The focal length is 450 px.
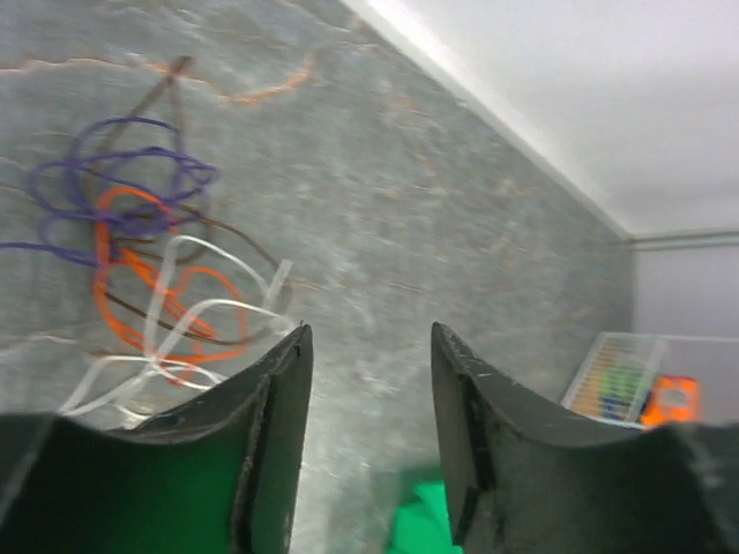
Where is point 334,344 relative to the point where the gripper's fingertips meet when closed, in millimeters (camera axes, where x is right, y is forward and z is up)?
(-27, 165, -27)

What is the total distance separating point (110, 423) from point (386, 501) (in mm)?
214

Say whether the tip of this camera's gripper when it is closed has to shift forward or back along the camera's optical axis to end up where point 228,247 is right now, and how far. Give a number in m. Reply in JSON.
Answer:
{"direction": "forward", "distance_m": 0.111}

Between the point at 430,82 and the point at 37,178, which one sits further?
the point at 430,82

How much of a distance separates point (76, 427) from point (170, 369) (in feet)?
0.71

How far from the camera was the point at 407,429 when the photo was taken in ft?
1.20

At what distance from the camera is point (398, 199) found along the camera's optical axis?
36.7 cm

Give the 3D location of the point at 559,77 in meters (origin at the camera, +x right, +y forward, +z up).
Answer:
(0.177, 0.435, 0.194)

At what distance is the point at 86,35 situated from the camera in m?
0.21

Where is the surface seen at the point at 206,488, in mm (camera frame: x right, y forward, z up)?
(-22, 58, -27)

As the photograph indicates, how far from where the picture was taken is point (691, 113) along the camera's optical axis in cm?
46.8

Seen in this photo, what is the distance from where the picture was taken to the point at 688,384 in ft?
2.04

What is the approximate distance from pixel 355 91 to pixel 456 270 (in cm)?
18.1

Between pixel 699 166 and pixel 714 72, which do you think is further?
pixel 699 166

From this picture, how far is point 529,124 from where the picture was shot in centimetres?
51.5

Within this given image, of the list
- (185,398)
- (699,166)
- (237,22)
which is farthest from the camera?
(699,166)

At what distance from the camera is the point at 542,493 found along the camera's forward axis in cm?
5.4

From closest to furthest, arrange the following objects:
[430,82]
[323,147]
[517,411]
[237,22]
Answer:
[517,411], [237,22], [323,147], [430,82]

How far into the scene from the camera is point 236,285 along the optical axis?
263 mm

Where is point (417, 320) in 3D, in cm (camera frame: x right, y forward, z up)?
(3.4, 37.9, -3.5)

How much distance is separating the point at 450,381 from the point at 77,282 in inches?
7.27

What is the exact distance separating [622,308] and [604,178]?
0.849 ft

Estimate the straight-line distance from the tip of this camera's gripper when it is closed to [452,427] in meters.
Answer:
0.05

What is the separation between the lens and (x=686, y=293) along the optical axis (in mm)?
802

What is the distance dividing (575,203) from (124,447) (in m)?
0.68

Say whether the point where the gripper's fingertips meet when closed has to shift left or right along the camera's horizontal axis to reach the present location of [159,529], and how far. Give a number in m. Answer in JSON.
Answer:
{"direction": "left", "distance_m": 0.023}

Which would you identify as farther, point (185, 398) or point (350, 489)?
point (350, 489)
